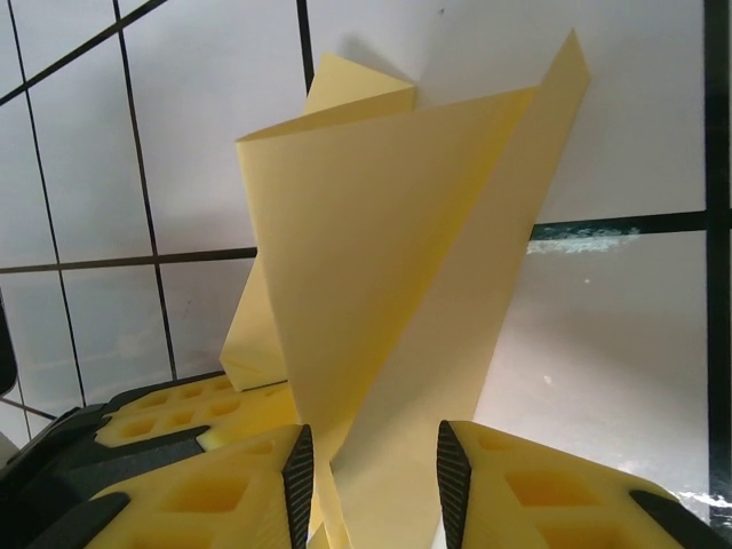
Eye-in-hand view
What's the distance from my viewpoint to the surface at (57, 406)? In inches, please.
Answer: about 11.5 in
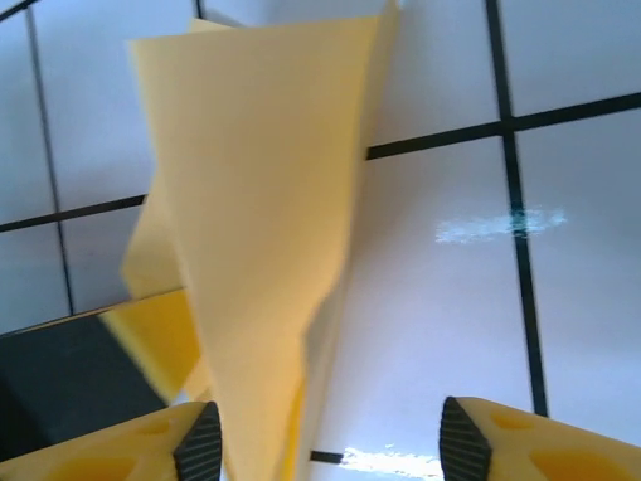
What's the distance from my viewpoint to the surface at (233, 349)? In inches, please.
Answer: about 5.5 in
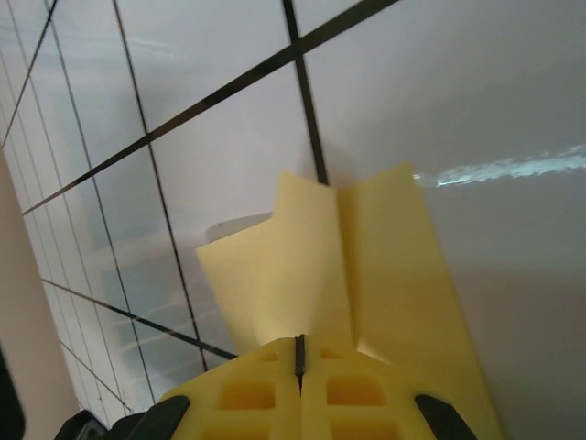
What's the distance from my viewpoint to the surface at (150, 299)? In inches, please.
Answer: about 8.3 in
